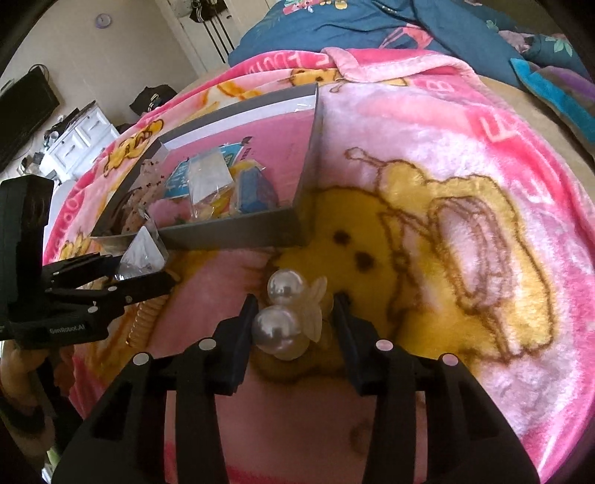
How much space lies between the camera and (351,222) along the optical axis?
0.508ft

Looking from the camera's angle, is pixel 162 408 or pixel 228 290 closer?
pixel 162 408

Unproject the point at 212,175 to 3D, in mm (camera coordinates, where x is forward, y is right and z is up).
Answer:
(185, -73, 60)

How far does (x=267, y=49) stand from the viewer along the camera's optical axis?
0.38 m

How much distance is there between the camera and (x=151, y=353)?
0.14 m

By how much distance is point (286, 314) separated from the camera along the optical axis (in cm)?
10.0

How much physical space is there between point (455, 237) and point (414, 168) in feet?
0.25

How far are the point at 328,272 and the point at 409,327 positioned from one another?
0.194ft

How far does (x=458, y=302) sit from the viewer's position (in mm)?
99

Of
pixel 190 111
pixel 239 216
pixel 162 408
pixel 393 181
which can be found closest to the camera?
pixel 162 408

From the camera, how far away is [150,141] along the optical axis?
0.46 meters

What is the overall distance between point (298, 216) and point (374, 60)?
0.37 metres

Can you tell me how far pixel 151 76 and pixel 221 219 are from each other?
286.2cm

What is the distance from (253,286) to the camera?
0.502 ft

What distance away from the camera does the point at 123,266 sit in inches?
6.36

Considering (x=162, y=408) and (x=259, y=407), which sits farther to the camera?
(x=259, y=407)

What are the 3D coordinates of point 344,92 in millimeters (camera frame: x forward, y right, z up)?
(264, 69, 213)
